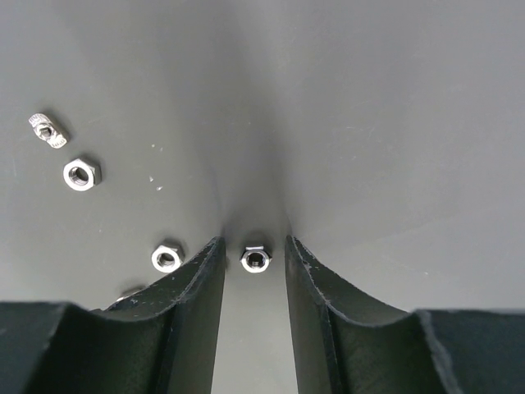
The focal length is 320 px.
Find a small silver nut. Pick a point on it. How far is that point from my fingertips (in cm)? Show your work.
Where the fingertips would meet: at (254, 243), depth ≈ 14.9 cm
Small silver nut: at (83, 174), depth ≈ 14.0 cm
Forward = object depth - fingertip depth = 14.0 - 14.9 = -0.9 cm
Right of the fingertips ≈ -7.5 cm
Down from the fingertips ≈ -3.1 cm
Straight-line distance = √(forward² + right² + down²) = √((-0.9)² + (-7.5)² + (-3.1)²) = 8.2 cm
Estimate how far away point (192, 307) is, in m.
0.075
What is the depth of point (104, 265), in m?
0.158
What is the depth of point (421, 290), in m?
0.158
